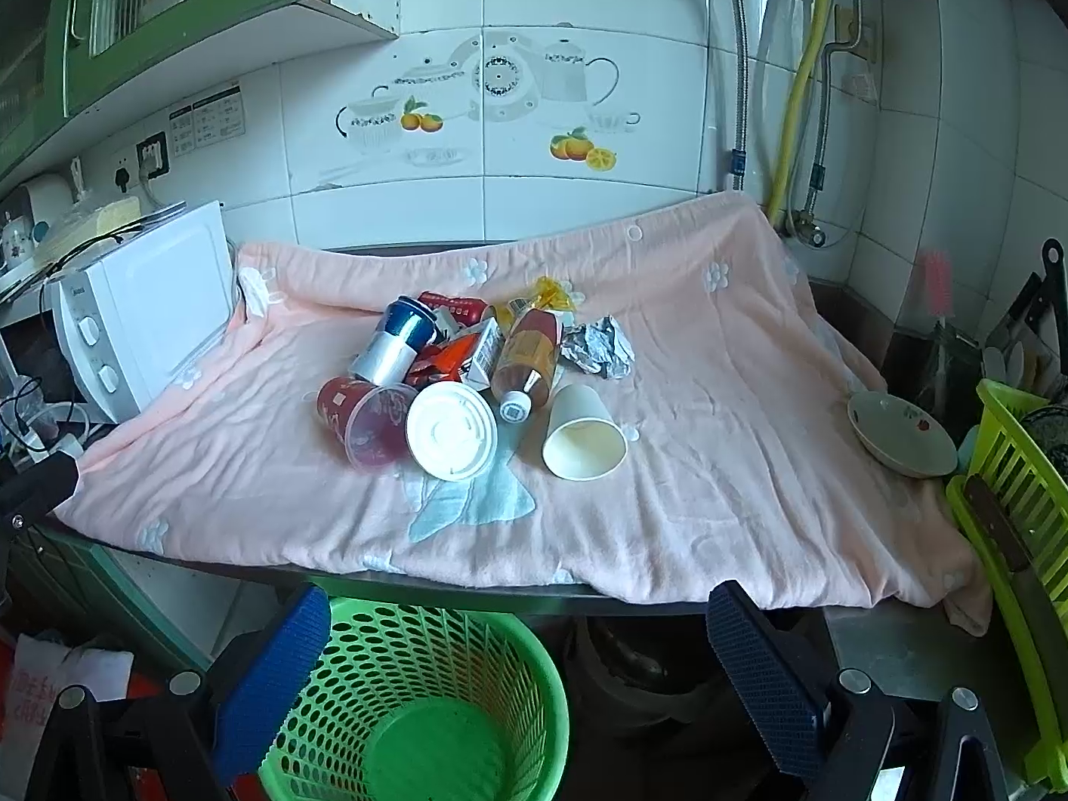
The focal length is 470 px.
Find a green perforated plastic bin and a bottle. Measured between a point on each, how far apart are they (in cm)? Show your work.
Green perforated plastic bin: pixel (416, 757), depth ≈ 48.9 cm
Bottle: pixel (521, 382), depth ≈ 48.5 cm
Difference across the image ≈ 47.7 cm
Depth difference = 48.9 − 48.5 = 0.4 cm
Distance = √(difference across the image² + depth difference²) = √(47.7² + 0.4²) = 47.7 cm
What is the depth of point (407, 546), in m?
0.360
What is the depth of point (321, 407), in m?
0.457
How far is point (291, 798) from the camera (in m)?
0.258
